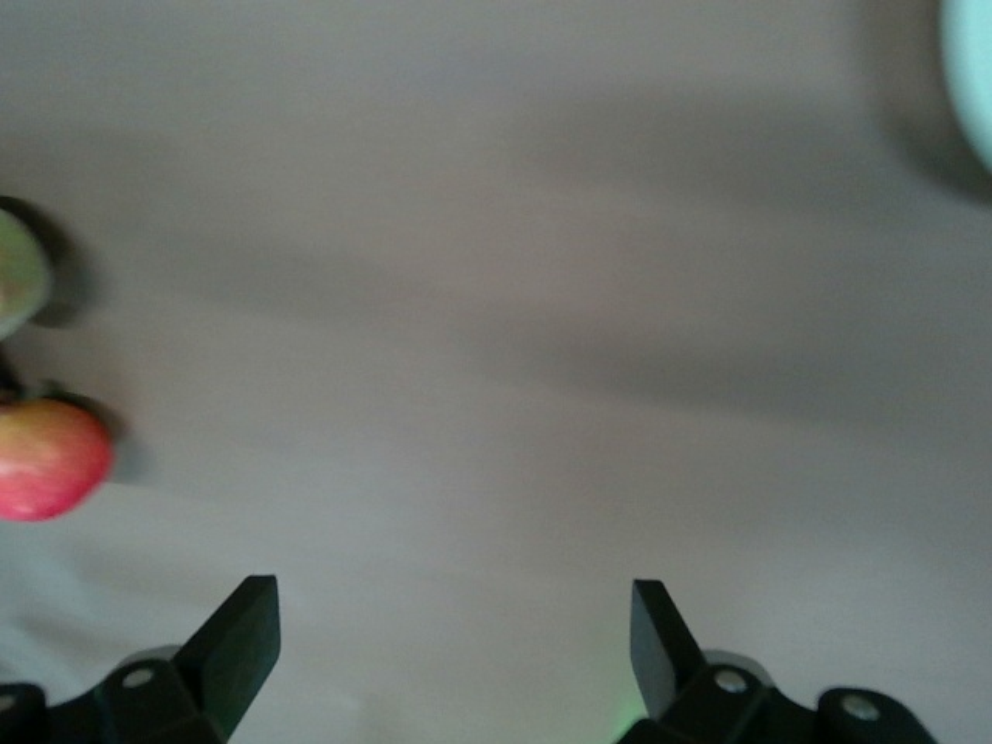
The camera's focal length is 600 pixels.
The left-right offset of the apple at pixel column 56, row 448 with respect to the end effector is 26.4 centimeters to the left.
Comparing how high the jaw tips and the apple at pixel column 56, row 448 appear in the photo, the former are lower.
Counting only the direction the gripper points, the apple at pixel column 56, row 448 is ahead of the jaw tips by 20.9 centimeters.
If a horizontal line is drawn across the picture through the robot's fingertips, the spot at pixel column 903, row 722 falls below it.
